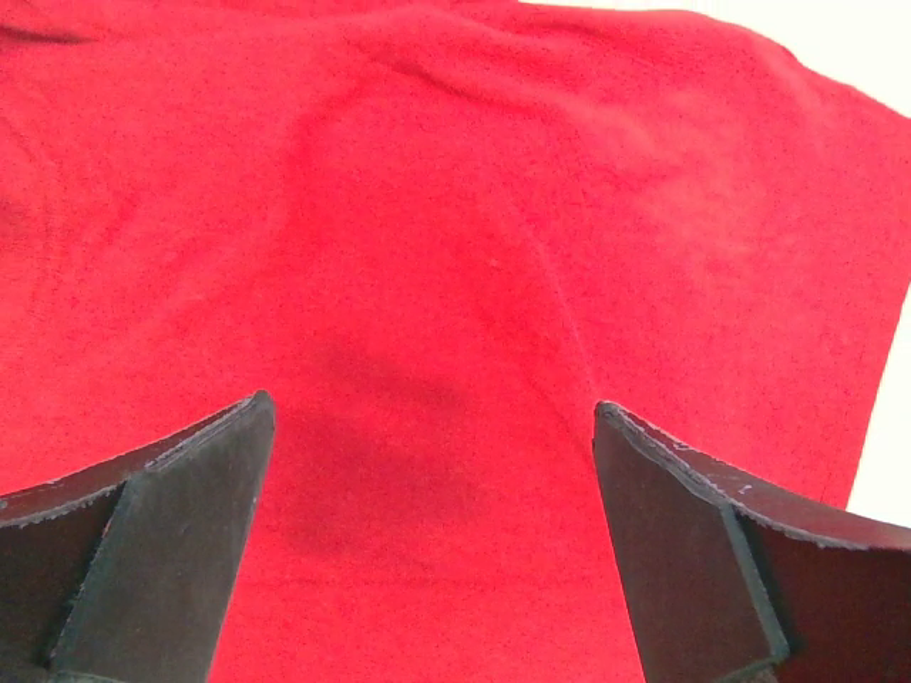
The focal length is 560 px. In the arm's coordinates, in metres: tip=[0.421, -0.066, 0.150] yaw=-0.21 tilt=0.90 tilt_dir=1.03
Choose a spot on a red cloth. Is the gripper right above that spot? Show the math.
Red cloth: at (450, 224)
Where the gripper would land: (339, 368)
Gap right in the image ≈ 0.055 m
Gap up in the image ≈ 0.073 m
Image right, in the arm's axes = (cos(yaw), sin(yaw)) = (cos(-0.21), sin(-0.21)) = (0.978, -0.208)
Image up, in the arm's axes = (-sin(yaw), cos(yaw)) = (0.208, 0.978)
Move = gap right × image right + gap up × image up = 0.055 × (0.978, -0.208) + 0.073 × (0.208, 0.978) = (0.069, 0.060) m
Goal = tip + move = (0.421, -0.066) + (0.069, 0.060) = (0.490, -0.006) m
Length of the move = √(0.069² + 0.060²) = 0.091 m
Lined up (within 0.02 m)? 0.091 ≥ 0.02, so no
